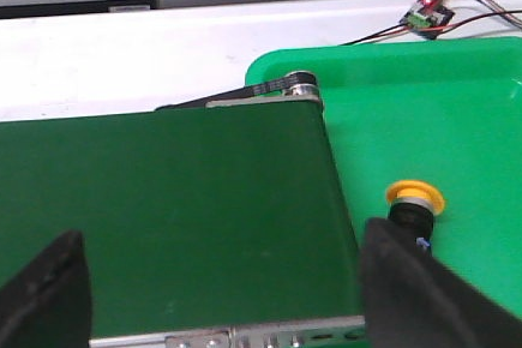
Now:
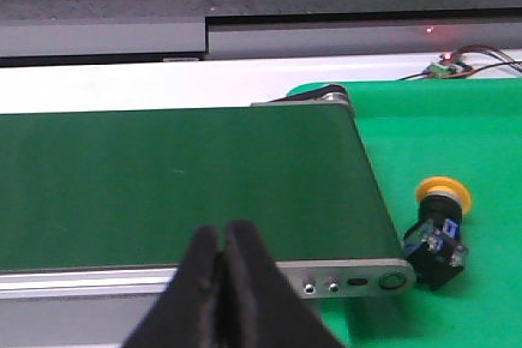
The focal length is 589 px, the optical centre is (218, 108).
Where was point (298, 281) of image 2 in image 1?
[259, 343]
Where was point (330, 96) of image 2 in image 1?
[298, 89]
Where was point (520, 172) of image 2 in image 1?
[499, 153]
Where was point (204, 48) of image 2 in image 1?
out of view
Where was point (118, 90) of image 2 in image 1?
[59, 54]
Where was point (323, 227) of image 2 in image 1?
[287, 277]
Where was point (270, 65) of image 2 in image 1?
[232, 14]
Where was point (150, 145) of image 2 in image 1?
[92, 167]
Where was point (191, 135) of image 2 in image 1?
[139, 149]
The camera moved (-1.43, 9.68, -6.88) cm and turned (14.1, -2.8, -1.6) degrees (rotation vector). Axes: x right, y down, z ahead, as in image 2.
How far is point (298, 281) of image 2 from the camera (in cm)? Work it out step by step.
Same point in image 1: (259, 343)
Lens distortion: small
Without the rotation = (259, 343) rotated by (-14.1, 2.8, 1.6) degrees = (287, 537)
Disparity in y = 537 - 281 = 256 px
Pixels from centre = 537 - 108 = 429 px
Depth = (focal length * move down - pixels from centre * move ahead) / disparity = (589 * 9.68 - 429 * (-6.88)) / 256 = (5701.52 - (-2951.52)) / 256 = 8653.04 / 256 = 33.8 cm
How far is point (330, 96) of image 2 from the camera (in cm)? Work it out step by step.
Same point in image 1: (298, 89)
Lens distortion: small
Without the rotation = (298, 89) rotated by (-14.1, 2.8, 1.6) degrees = (328, 239)
Disparity in y = 239 - 96 = 143 px
Pixels from centre = 239 - 108 = 131 px
Depth = (focal length * move down - pixels from centre * move ahead) / disparity = (589 * 9.68 - 131 * (-6.88)) / 143 = (5701.52 - (-901.28)) / 143 = 6602.8 / 143 = 46.2 cm
